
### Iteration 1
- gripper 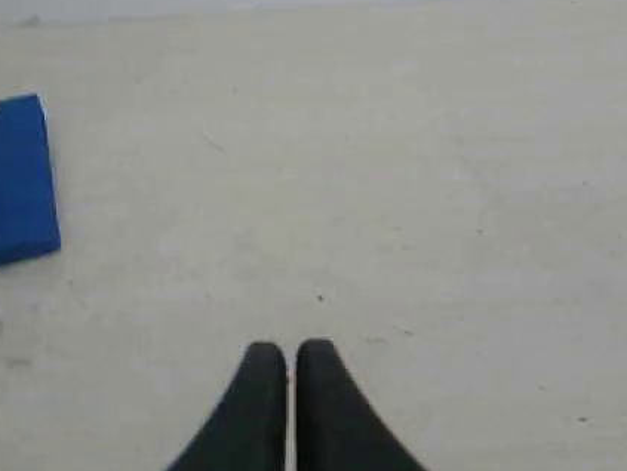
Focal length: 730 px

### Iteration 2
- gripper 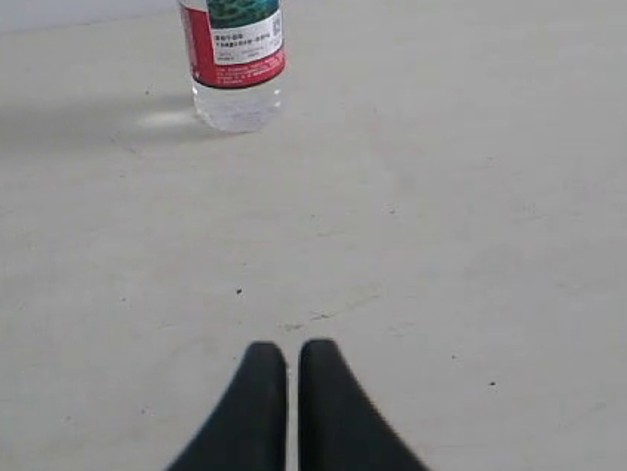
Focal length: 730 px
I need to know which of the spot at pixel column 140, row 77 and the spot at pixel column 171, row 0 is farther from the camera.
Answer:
I think the spot at pixel column 171, row 0.
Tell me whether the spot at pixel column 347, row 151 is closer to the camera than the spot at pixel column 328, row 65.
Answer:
Yes.
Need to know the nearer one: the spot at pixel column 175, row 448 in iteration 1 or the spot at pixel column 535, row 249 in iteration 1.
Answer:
It's the spot at pixel column 175, row 448 in iteration 1.
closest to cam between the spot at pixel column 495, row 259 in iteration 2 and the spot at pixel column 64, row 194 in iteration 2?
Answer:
Closer: the spot at pixel column 495, row 259 in iteration 2
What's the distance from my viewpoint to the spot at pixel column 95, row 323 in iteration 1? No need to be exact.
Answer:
The spot at pixel column 95, row 323 in iteration 1 sits about 14 inches away.
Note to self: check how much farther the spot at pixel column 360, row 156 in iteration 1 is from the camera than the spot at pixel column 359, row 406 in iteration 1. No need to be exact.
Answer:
About 15 inches.
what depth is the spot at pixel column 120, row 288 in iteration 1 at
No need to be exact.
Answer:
Its depth is about 15 inches.
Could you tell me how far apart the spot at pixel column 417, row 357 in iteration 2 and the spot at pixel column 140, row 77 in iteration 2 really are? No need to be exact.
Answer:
Roughly 13 inches in a straight line.
